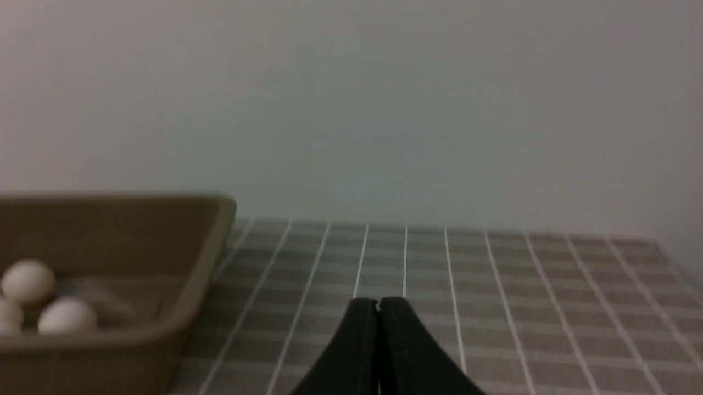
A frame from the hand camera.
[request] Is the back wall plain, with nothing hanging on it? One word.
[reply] Yes
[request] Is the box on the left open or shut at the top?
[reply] The box is open at the top.
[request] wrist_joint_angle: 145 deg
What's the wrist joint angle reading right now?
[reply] The wrist joint angle reads 145 degrees.
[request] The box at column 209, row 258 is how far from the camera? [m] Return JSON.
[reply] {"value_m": 0.407}
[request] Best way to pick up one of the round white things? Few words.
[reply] Grip gently around its middle from above.
